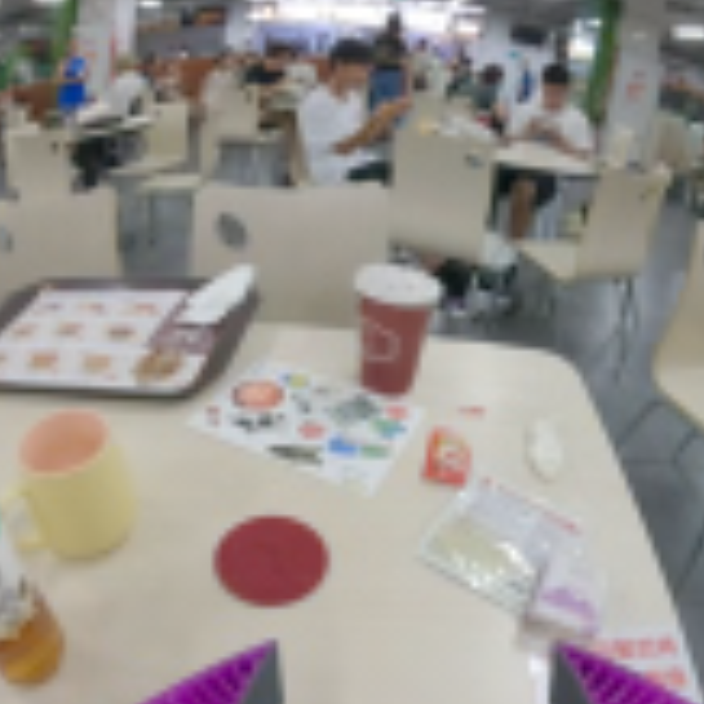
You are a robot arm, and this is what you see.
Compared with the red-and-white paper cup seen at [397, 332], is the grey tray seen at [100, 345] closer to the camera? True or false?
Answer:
False
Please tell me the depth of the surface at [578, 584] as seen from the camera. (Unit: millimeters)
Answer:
379 millimeters
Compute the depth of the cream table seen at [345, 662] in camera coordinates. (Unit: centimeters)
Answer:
34.5 centimeters
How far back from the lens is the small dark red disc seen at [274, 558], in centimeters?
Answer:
42.3 centimeters
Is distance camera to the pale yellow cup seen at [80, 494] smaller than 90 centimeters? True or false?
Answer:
True
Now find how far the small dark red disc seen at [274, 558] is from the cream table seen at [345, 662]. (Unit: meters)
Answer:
0.107 meters
